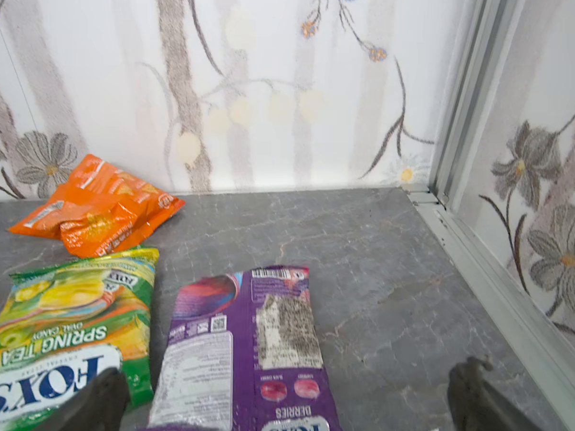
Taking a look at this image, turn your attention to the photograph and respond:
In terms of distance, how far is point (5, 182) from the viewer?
0.476 metres

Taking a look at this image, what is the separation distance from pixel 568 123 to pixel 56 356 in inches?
18.87

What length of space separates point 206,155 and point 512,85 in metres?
0.394

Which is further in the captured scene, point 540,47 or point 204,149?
point 204,149

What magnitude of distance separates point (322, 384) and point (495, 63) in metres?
0.382

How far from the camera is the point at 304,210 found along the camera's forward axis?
442 mm

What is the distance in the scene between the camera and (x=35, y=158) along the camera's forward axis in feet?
1.517

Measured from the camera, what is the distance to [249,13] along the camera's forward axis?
384 mm

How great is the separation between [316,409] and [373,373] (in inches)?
2.60

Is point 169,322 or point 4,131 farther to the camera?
point 4,131

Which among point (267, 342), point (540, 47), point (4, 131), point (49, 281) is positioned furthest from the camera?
point (4, 131)

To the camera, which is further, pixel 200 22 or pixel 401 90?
pixel 401 90

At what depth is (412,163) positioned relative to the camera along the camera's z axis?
0.511 meters

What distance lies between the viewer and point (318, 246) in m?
0.385

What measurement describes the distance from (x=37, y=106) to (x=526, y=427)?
1.839 feet

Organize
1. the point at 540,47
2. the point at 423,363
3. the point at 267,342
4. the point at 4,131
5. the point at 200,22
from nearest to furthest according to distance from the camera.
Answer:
1. the point at 267,342
2. the point at 423,363
3. the point at 540,47
4. the point at 200,22
5. the point at 4,131

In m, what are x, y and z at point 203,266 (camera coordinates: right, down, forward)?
(-0.093, 0.052, 0.357)

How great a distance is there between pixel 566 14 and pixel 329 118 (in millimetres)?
262

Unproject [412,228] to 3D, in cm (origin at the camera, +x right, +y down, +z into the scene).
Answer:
(15.6, 1.5, 40.9)

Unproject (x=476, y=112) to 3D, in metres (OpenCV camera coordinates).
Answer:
(0.238, -0.122, 0.410)

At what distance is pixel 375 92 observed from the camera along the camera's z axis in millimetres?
447

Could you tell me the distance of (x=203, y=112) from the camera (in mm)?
449

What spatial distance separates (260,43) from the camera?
15.91 inches
